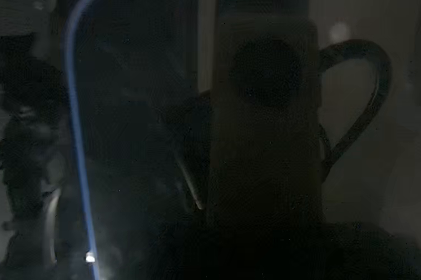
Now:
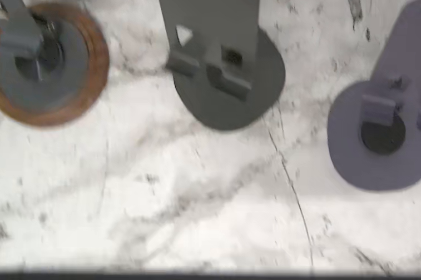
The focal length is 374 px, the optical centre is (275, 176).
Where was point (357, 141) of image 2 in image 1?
out of view
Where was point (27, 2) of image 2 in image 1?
out of view
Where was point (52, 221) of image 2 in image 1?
out of view
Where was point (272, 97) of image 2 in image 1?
out of view
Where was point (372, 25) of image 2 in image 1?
out of view
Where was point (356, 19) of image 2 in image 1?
out of view
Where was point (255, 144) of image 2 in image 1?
out of view
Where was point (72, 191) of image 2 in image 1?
out of view
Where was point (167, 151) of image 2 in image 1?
out of view
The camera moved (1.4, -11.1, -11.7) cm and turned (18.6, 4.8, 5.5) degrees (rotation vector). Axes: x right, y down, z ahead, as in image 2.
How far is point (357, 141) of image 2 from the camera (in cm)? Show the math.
In image 1: out of view, so can't triangulate
Estimated depth ≈ 28.4 cm
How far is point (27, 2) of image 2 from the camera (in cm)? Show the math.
In image 1: out of view, so can't triangulate
Estimated depth ≈ 29.7 cm
